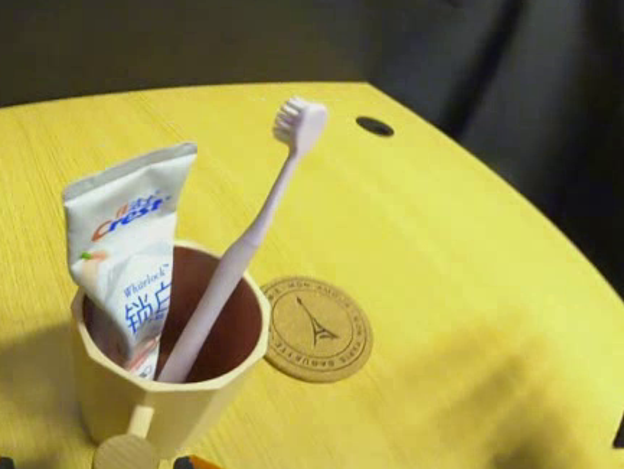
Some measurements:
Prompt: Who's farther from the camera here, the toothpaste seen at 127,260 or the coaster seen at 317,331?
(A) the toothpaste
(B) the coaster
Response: (B)

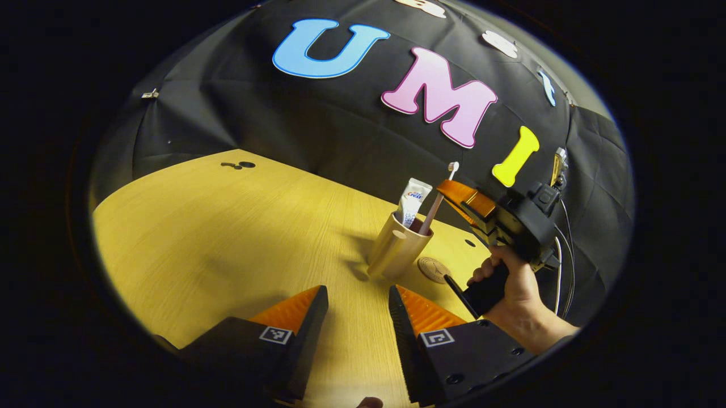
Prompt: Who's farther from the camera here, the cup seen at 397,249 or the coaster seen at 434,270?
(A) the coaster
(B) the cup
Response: (A)

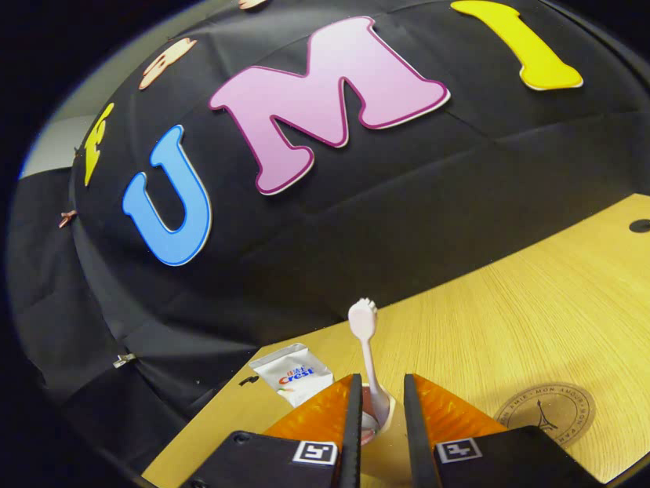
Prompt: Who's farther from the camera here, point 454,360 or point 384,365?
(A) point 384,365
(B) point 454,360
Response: (A)

